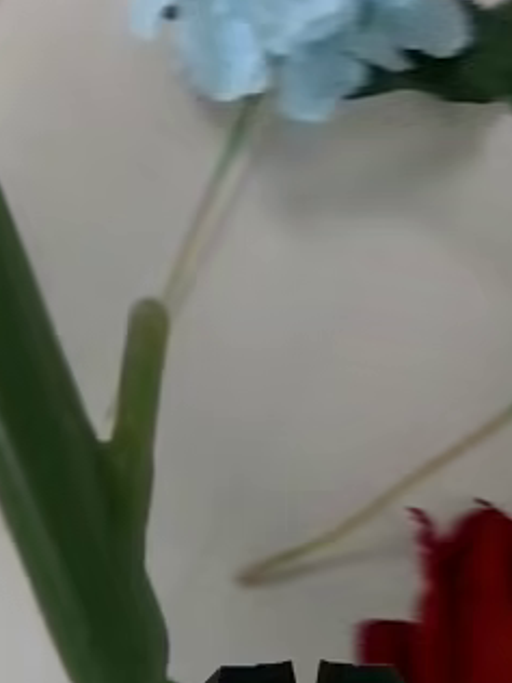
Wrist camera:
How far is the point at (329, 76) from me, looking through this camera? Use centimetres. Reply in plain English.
Looking through the camera, the point at (329, 76) is about 32.9 cm away.
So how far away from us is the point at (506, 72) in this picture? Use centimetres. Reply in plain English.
The point at (506, 72) has a depth from the camera of 22.3 cm.
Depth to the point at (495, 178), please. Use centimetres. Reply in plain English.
From where the picture was taken, the point at (495, 178) is about 32.6 cm away.
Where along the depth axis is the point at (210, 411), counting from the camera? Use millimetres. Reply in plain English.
The point at (210, 411) is at a depth of 401 mm.
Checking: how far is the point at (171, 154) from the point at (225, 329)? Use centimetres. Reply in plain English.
Taking depth into account, the point at (171, 154) and the point at (225, 329) are 11.6 cm apart.
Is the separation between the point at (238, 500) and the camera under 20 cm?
no
